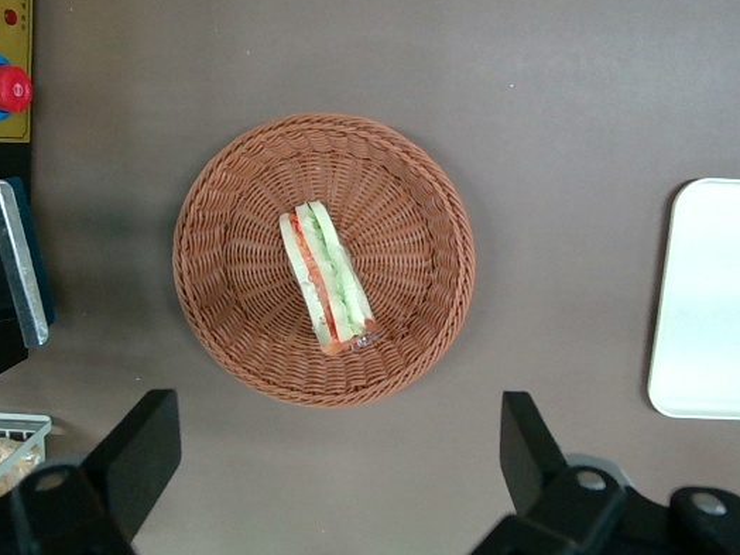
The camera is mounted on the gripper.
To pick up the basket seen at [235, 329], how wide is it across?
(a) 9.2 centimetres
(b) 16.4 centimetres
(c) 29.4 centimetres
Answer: c
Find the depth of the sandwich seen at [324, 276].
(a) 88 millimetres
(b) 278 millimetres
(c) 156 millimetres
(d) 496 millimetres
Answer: d
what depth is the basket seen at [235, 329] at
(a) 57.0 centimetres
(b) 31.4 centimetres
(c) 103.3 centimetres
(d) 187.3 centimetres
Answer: a
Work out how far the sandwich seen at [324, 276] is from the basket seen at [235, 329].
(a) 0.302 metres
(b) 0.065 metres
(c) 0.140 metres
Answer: c
